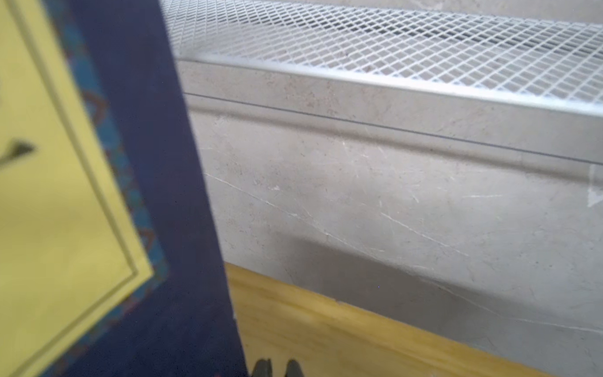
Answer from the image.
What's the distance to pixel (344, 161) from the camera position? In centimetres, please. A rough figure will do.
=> 28
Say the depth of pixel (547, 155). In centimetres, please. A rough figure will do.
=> 23
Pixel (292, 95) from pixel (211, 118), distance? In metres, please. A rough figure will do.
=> 0.09
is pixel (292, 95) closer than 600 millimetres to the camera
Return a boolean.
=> true
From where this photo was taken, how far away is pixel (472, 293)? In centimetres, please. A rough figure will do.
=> 31
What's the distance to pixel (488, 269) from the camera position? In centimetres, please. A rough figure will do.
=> 30
